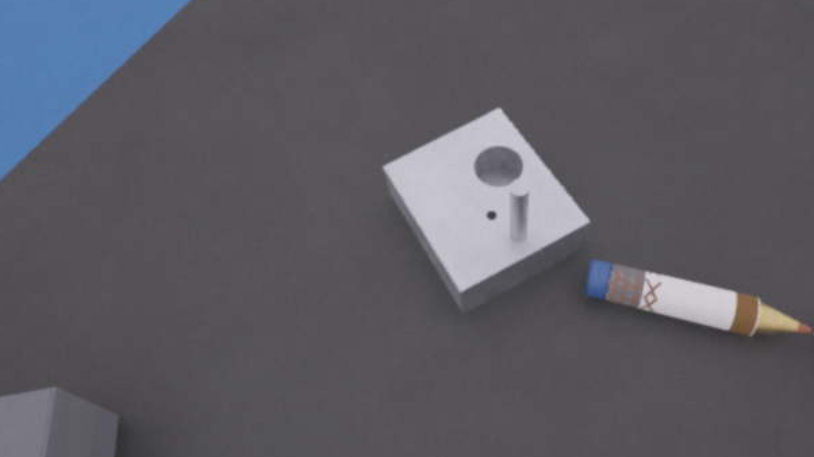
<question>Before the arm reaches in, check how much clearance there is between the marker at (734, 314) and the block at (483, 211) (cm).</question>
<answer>1 cm</answer>
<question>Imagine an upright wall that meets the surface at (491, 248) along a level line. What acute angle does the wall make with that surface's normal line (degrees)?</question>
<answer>0 degrees</answer>
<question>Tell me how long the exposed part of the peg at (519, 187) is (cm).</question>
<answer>4 cm</answer>
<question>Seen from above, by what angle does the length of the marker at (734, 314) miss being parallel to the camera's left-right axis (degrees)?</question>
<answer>19 degrees</answer>
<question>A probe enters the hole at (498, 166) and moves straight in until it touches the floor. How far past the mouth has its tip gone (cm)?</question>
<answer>2 cm</answer>
